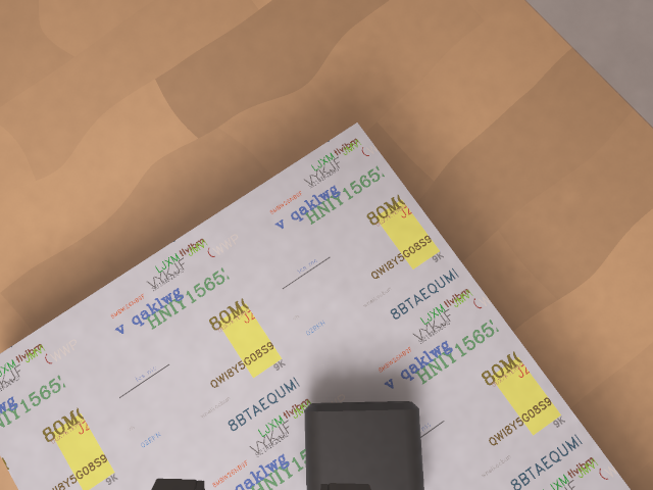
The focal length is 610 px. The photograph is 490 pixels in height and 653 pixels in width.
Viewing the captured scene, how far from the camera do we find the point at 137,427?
0.194m

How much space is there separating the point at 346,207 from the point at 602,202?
4.21 inches

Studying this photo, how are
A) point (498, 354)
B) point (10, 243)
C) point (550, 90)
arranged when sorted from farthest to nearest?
point (550, 90) → point (10, 243) → point (498, 354)

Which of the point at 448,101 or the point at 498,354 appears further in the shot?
the point at 448,101

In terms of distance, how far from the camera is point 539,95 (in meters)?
0.255

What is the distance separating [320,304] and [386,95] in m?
0.098

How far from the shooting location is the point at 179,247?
206 mm

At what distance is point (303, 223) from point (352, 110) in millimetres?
66

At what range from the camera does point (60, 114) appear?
0.247 m

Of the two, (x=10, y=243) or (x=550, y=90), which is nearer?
(x=10, y=243)

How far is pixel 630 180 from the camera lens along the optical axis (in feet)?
0.815

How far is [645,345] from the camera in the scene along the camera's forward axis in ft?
0.772

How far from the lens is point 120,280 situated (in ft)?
0.666

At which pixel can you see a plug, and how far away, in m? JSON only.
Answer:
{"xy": [364, 445], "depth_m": 0.181}

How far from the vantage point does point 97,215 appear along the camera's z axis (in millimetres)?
238

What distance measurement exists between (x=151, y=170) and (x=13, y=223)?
0.192 ft

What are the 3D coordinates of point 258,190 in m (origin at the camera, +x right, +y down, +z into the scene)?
(-0.024, -0.019, 0.211)

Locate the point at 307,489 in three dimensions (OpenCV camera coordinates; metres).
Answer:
(-0.006, 0.073, 0.182)
